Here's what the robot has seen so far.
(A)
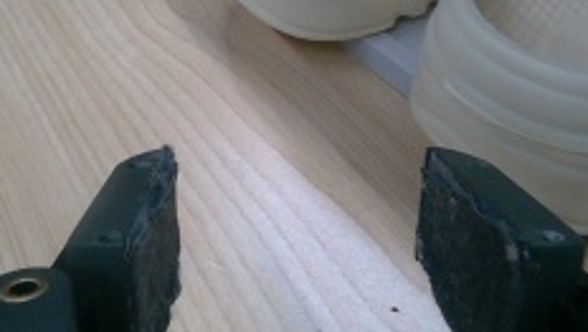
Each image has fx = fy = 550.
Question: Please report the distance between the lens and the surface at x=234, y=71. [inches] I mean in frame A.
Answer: 8.9 inches, roughly.

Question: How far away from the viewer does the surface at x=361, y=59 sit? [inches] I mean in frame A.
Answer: Around 8.8 inches.

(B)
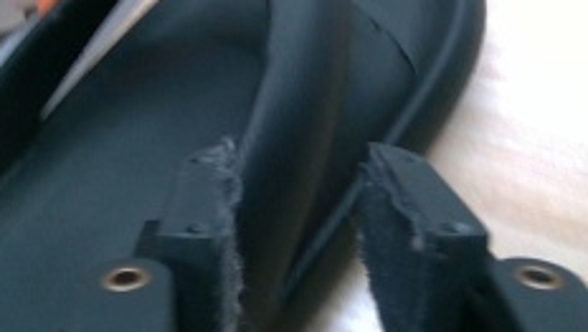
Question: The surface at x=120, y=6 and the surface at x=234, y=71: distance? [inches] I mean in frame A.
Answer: Around 3.0 inches, point to point.

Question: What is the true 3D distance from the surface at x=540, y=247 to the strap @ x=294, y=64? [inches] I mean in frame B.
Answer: Roughly 3.9 inches in a straight line.

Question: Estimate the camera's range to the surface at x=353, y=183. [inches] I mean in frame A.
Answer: I'd estimate 7.6 inches.

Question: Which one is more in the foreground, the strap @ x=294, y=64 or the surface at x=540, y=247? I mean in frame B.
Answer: Going with the strap @ x=294, y=64.

